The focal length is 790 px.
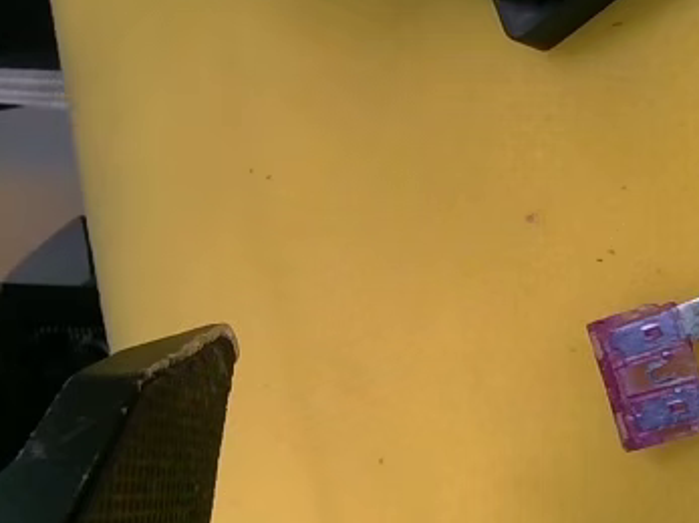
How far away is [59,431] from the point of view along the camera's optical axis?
0.233 feet

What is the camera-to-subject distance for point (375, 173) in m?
0.148

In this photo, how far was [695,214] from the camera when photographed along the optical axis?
10.1 centimetres

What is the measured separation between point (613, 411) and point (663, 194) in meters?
0.030

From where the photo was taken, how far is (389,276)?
0.477 ft

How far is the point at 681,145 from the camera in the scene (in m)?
0.103

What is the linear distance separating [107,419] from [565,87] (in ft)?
0.266

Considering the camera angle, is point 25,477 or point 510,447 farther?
point 510,447

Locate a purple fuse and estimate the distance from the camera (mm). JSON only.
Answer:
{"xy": [655, 377], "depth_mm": 98}

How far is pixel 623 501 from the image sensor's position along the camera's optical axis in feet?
0.352

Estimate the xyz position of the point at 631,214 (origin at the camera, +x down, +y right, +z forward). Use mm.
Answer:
(-7, 40, 108)

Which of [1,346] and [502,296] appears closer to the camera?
[502,296]

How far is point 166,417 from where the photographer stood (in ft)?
0.261

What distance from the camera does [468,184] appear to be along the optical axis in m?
0.131

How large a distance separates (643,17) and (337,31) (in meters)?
0.066

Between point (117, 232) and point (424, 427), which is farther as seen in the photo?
point (117, 232)

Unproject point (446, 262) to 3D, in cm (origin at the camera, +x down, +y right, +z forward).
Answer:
(0.0, 1.7, 13.5)

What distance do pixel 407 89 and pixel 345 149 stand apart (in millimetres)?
20
